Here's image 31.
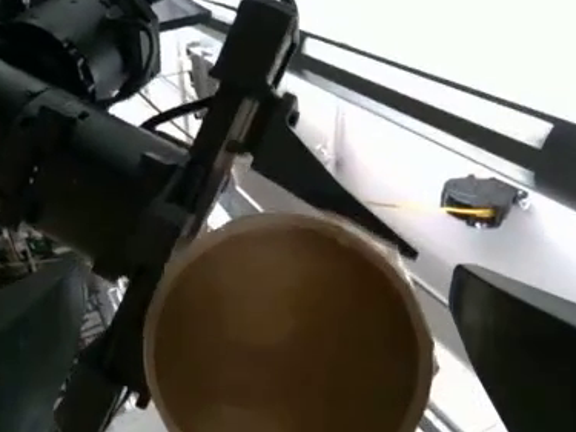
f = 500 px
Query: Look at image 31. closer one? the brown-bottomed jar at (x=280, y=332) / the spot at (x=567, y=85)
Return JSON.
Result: {"result": "brown-bottomed jar at (x=280, y=332)"}
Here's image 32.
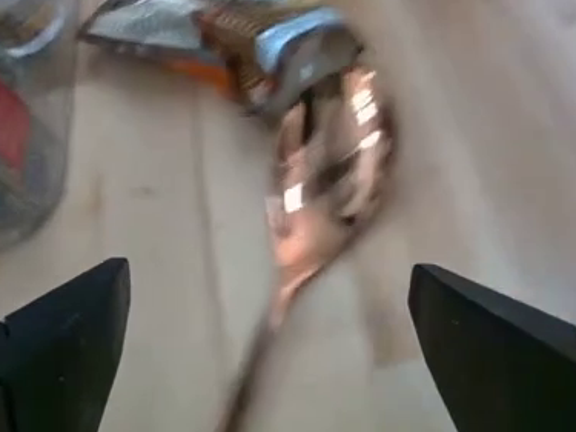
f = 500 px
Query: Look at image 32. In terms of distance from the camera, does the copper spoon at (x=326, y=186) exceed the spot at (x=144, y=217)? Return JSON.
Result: {"result": false}
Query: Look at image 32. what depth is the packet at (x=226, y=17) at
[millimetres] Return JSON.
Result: {"result_mm": 175}
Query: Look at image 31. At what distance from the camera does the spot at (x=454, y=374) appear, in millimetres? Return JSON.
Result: {"result_mm": 3296}
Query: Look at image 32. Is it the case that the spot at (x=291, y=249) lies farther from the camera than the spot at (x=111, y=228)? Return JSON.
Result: {"result": false}
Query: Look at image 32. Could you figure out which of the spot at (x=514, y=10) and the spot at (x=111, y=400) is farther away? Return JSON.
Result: {"result": "spot at (x=514, y=10)"}
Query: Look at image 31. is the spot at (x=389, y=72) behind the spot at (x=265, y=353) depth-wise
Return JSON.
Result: {"result": true}
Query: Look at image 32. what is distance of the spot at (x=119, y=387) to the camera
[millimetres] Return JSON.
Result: {"result_mm": 161}
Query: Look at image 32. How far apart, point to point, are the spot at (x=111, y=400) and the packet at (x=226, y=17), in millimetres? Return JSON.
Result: {"result_mm": 137}
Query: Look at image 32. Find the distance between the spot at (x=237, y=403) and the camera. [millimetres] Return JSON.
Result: {"result_mm": 152}
